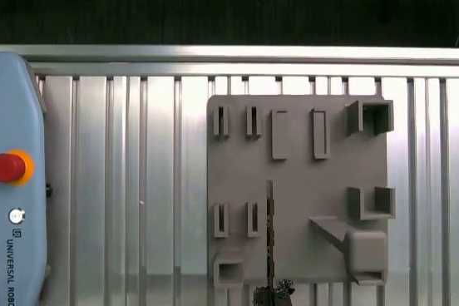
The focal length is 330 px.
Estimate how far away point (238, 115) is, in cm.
38.0
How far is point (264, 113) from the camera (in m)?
0.38
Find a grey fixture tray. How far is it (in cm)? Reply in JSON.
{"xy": [318, 145], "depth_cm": 37.2}
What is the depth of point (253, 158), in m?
0.38
